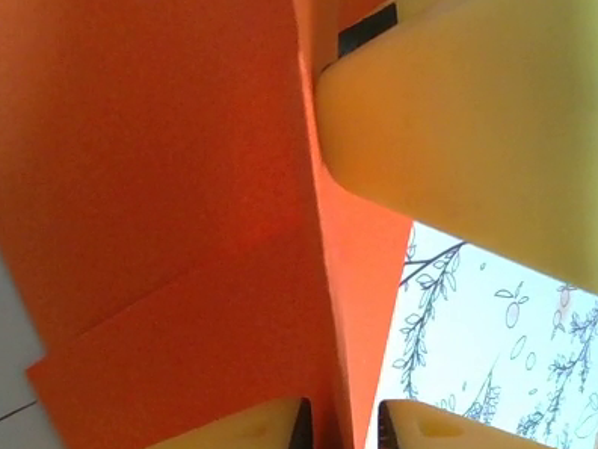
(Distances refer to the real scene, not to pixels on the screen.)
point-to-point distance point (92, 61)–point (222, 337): 0.050 meters
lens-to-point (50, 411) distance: 0.087 meters
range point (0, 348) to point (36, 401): 0.010 meters
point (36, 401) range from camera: 0.086 meters
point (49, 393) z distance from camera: 0.087 meters
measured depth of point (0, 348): 0.082 meters
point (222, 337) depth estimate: 0.104 meters
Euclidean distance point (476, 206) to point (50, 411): 0.067 meters
